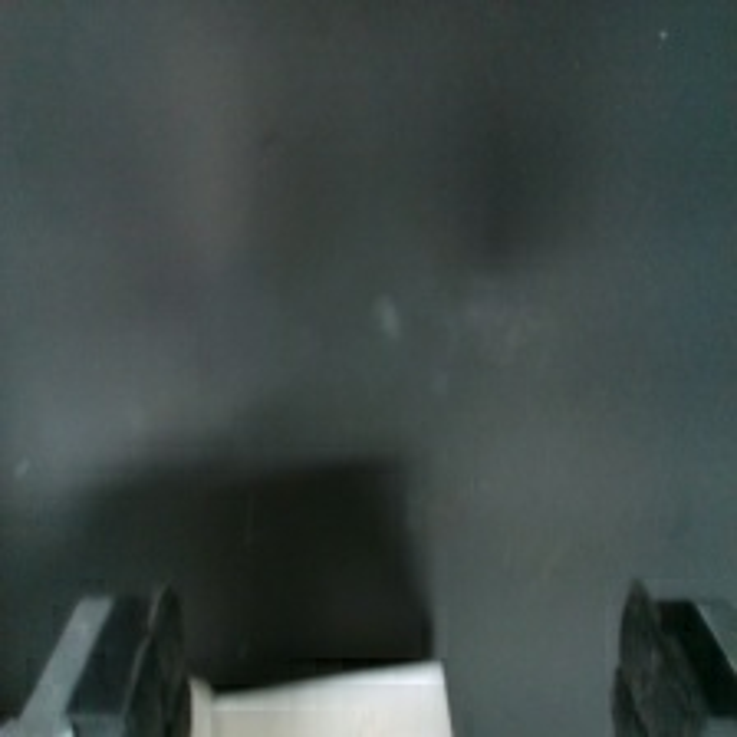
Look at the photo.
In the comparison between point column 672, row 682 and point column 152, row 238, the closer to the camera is point column 672, row 682.
